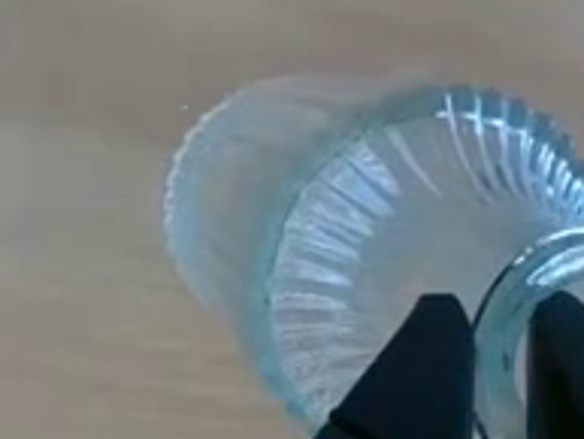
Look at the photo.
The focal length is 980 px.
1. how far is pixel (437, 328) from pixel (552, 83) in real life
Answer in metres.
Around 0.164 metres.
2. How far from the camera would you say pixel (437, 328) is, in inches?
Around 3.7 inches.
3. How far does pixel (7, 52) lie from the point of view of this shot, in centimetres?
Around 23.8 centimetres.
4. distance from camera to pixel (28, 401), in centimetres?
Around 22.9 centimetres.
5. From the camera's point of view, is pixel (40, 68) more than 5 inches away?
Yes.
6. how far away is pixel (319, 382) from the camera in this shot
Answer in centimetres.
Around 13.8 centimetres.
